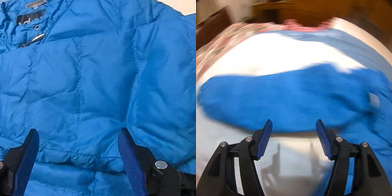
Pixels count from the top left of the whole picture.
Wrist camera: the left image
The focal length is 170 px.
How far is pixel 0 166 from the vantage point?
6.9cm

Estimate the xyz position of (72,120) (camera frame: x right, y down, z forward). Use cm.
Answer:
(-2.7, 2.3, 17.9)

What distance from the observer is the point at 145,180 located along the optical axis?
2.83 inches

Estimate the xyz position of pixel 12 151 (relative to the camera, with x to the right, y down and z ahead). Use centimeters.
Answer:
(-4.6, 3.0, 8.5)

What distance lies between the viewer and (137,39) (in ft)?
0.600

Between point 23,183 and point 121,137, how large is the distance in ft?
0.218

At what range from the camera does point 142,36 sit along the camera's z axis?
17.9cm

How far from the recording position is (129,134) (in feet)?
0.356

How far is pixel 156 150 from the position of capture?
147mm

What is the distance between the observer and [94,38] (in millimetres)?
200

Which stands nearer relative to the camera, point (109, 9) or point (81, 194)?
point (81, 194)

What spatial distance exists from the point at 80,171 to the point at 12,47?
8.41 inches

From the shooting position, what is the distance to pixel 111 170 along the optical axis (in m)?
0.163

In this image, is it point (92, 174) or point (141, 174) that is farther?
point (92, 174)

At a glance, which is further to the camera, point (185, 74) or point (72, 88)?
point (72, 88)

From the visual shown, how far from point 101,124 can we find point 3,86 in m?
0.149

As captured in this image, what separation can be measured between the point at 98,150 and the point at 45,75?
0.352 ft
